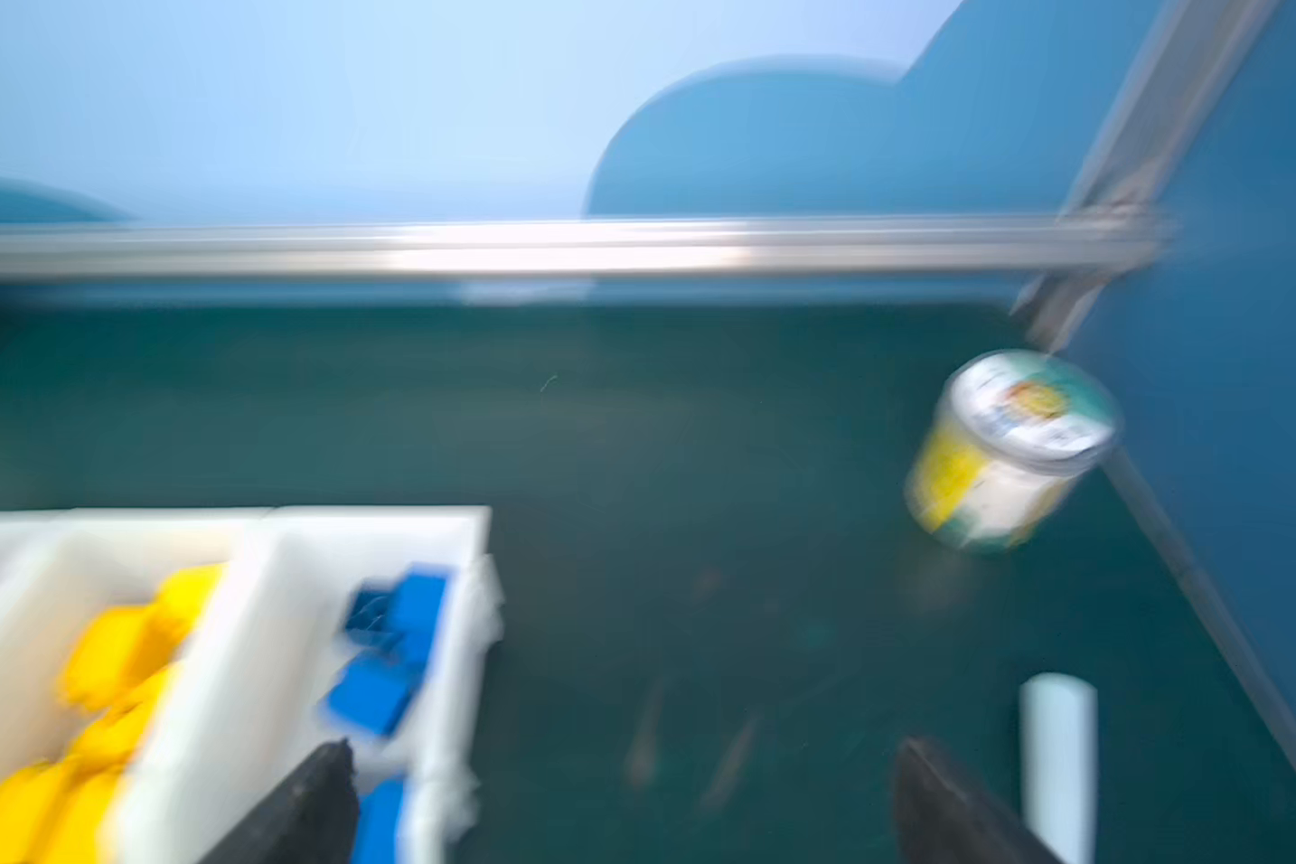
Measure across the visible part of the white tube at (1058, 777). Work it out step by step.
True size ≈ 3.9 cm
Edge pixels: (1021, 777), (1096, 777)
Size in the image = 1096 - 1021 = 75 px
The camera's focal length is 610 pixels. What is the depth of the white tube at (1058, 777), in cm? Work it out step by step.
Distance = focal length * true size / size in the image = 610 * 3.9 / 75 = 31.7 cm
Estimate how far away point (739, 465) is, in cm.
45.1
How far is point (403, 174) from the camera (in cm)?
51.3
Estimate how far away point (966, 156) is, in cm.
50.8
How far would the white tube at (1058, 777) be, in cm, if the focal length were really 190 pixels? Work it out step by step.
Distance = focal length * true size / size in the image = 190 * 3.9 / 75 = 9.9 cm
